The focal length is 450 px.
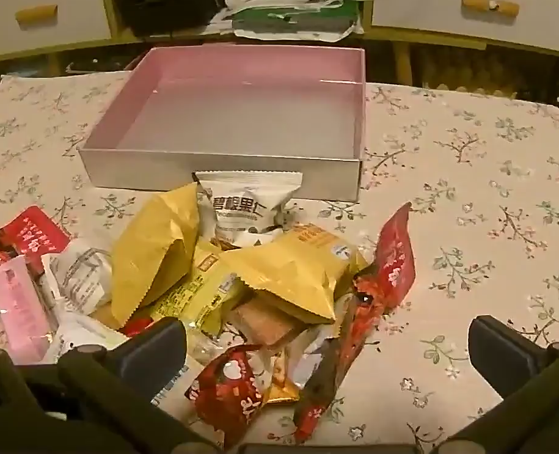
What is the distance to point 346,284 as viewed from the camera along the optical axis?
26.2 centimetres

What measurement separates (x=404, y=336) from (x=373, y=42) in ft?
3.082

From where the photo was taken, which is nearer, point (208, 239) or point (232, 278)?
point (232, 278)

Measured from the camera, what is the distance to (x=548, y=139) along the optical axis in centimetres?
43.3

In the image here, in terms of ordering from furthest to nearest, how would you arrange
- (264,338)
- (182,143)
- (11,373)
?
(182,143)
(264,338)
(11,373)

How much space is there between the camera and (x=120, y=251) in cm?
28.6

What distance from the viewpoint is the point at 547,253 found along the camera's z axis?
0.333 m

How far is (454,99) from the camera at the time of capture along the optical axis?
484 mm

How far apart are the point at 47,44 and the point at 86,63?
0.363ft

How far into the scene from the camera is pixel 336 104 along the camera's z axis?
478mm

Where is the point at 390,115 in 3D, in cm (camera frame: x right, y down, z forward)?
(11.6, -11.9, 46.3)

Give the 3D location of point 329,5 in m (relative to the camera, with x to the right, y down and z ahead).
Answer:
(0.090, -0.429, 0.806)

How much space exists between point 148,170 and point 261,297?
0.165m

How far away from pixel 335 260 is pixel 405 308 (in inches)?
3.25

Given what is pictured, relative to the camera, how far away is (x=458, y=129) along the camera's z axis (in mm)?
445

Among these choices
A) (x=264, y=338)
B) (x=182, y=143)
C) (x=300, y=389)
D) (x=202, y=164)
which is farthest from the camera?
(x=182, y=143)

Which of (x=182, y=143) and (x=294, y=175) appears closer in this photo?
(x=294, y=175)

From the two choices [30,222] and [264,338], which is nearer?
[264,338]

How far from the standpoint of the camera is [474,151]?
0.421 m

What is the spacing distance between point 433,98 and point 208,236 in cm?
31.6

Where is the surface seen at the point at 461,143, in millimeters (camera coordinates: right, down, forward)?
(183, -85, 429)

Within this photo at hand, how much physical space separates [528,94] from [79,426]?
1121 mm

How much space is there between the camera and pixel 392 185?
39.4 centimetres
